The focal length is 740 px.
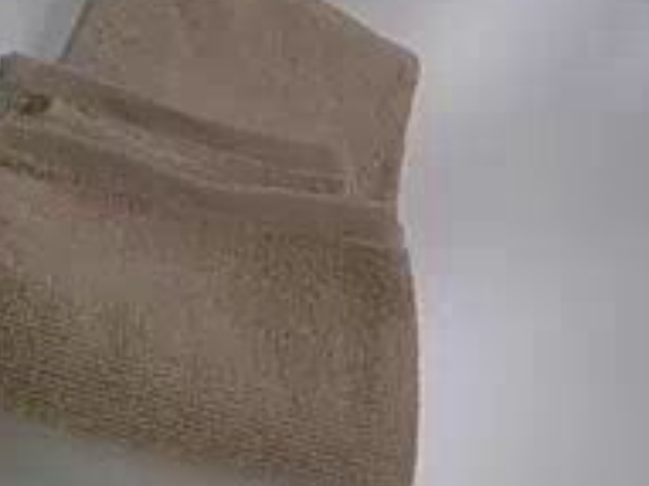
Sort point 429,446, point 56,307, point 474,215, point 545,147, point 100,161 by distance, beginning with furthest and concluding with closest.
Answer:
point 545,147 > point 474,215 > point 429,446 > point 100,161 > point 56,307

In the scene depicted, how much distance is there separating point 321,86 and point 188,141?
0.101m

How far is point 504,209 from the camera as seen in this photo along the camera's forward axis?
457 mm

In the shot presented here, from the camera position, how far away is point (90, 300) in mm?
236

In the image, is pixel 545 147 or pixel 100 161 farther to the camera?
pixel 545 147

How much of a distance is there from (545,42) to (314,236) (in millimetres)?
379

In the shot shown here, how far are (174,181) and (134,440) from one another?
9.9 centimetres

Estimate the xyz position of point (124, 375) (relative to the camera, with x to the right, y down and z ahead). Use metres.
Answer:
(-0.065, 0.043, 0.232)

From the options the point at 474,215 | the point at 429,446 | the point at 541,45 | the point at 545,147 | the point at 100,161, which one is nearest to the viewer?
the point at 100,161

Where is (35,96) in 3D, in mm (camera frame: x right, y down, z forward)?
(-110, -56, 268)

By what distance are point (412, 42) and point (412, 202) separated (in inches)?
5.42

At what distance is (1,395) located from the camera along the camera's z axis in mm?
217

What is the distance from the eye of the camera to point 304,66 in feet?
1.243

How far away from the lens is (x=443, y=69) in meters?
0.502

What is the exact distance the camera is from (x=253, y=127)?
0.337 m

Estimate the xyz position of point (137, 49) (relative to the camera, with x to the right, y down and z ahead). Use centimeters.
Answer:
(-8.4, -8.6, 32.0)

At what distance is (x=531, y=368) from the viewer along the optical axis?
1.305 ft

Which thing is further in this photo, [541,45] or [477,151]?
[541,45]

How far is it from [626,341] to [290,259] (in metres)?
0.251

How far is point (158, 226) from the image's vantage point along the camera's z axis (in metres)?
0.272

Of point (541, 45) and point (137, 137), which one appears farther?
point (541, 45)

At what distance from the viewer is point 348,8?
0.474 m

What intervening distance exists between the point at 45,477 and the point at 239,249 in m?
0.110
